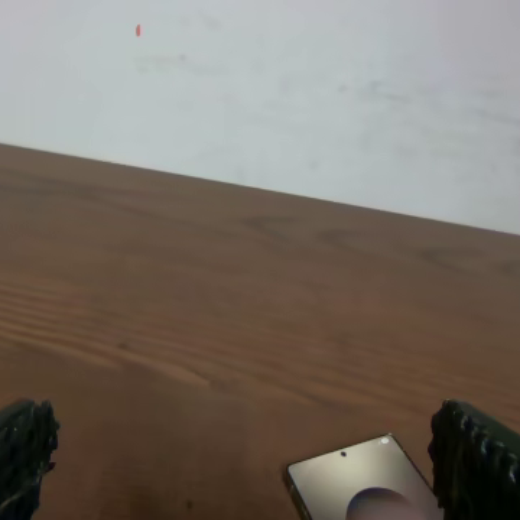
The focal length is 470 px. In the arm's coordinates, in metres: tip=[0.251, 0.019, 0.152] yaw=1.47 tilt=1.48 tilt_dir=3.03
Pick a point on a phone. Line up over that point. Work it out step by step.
Phone: pixel (358, 483)
Going straight down, the gripper lands: below the picture
Offset right in the picture ~ 0.087 m
Offset up in the picture ~ 0.094 m
Picture right, in the arm's axes = (cos(yaw), sin(yaw)) = (cos(1.47), sin(1.47)) = (0.101, 0.995)
Picture up, in the arm's axes = (-sin(yaw), cos(yaw)) = (-0.995, 0.101)
Move = offset right * picture right + offset up * picture up = 0.087 * (0.101, 0.995) + 0.094 * (-0.995, 0.101) = (-0.085, 0.096) m
Goal = tip + move = (0.251, 0.019) + (-0.085, 0.096) = (0.166, 0.115) m
Length of the move = sqrt((-0.085)**2 + 0.096**2) = 0.128 m
Lined up before the move (within 0.02 m)? 0.128 >= 0.02, so no
